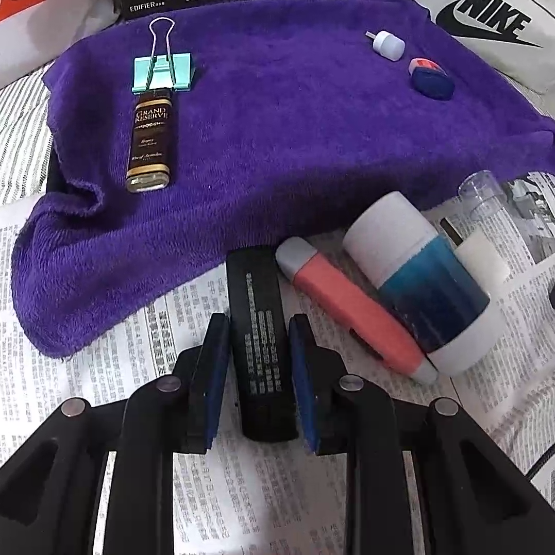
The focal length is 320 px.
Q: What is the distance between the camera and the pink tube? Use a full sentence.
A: The distance from the camera to the pink tube comes out to 128 mm.
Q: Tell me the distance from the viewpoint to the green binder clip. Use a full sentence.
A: The estimated depth of the green binder clip from the camera is 185 mm.
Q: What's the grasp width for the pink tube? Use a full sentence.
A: A gripper closing on the pink tube needs an opening of about 15 mm.
